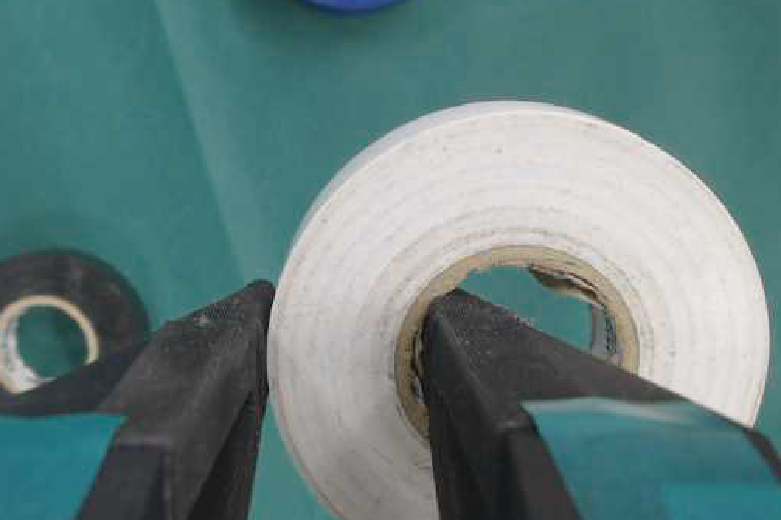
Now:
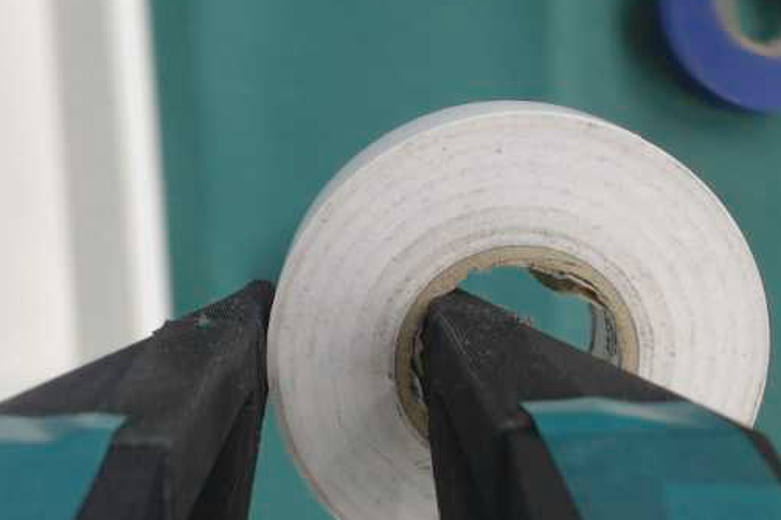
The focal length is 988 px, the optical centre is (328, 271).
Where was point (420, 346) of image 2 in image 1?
moved
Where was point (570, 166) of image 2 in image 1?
moved
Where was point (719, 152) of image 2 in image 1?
[357, 59]
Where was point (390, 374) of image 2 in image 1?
moved
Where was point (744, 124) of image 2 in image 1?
[374, 23]
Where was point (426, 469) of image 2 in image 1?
moved
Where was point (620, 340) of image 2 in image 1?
moved
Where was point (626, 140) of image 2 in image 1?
moved
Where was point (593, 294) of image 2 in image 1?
moved
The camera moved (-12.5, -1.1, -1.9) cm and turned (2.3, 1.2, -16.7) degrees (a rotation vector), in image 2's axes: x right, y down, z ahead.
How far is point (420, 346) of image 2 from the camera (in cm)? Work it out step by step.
Match in image 1: it moved, so can't triangulate
Estimated depth ~ 14.8 cm
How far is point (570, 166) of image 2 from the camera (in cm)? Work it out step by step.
Match in image 1: it moved, so can't triangulate
Estimated depth ~ 13.8 cm
